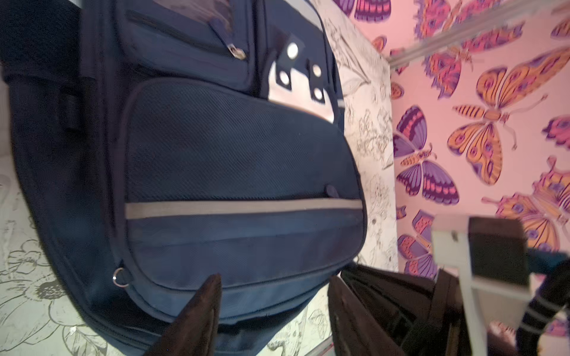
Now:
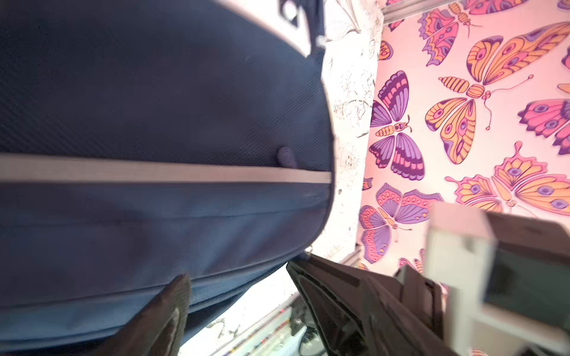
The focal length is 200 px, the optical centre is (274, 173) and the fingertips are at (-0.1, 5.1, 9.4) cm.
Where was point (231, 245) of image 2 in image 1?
[310, 252]
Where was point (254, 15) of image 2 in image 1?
[297, 105]
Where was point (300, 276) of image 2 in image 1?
[352, 280]
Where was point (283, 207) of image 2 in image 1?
[335, 226]
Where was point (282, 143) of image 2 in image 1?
[327, 182]
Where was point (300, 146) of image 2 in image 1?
[338, 183]
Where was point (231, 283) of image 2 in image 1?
[307, 284]
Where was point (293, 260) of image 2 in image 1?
[346, 268]
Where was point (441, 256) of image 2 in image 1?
[440, 247]
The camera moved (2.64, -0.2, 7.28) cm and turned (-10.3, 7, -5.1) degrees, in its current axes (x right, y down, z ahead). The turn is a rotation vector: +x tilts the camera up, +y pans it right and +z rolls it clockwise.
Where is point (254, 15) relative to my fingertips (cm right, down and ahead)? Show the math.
Same point in image 1: (297, 105)
Lens distortion: small
Corrected for the turn = (297, 105) rotated by (10.3, -7, 5.1) degrees = (281, 64)
Parallax in y = 64 - 15 = 49 px
Pixels from centre = 64 - 173 = -109 px
Depth = (focal length × move down - pixels from centre × move ahead) / parallax = (200 × (-0.2) - (-109) × 7.28) / 49 = (-40 - (-793.52)) / 49 = 753.52 / 49 = 15.4 cm
Right of the camera ≈ -1.5 cm
Down from the camera ≈ -11.4 cm
Offset = (right, down, depth) - fingertips = (-1.5, -11.4, 15.4) - (-0.1, 5.1, 9.4) = (-1.4, -16.5, 6.0) cm
Would closing now pinch that exact spot? no
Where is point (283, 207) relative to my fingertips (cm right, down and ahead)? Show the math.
Same point in image 1: (335, 226)
Lens distortion: small, but non-square pixels can throw off triangulation
Estimated depth ≈ 15.0 cm
Right of the camera ≈ 0.7 cm
Down from the camera ≈ 2.4 cm
Offset = (right, down, depth) - fingertips = (0.7, 2.4, 15.0) - (-0.1, 5.1, 9.4) = (0.8, -2.7, 5.6) cm
Would closing now pinch that exact spot? no
